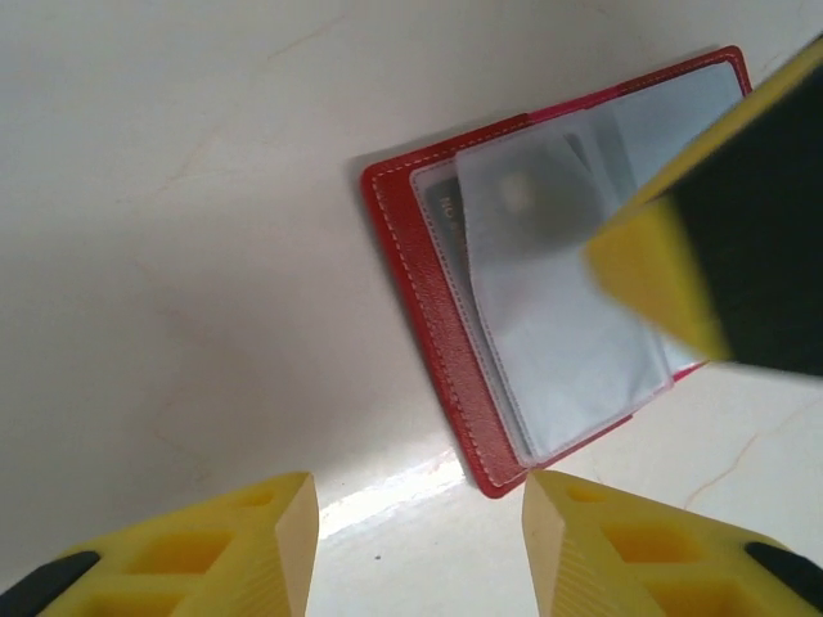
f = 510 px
1. If the hand keeps moving straight where it points, how far until the fingertips are level with the dark card seen at (446, 212) in centimetres? Leave out the unit.
8.0
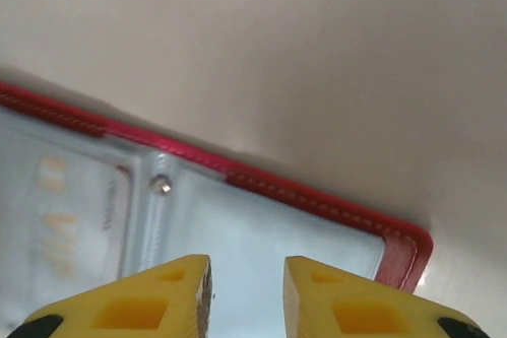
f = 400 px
2. If the hand keeps moving straight where it points, how far until the fingertips are level with the small metal stud seen at (161, 185) in centimetres? Leave out the unit.
3.7
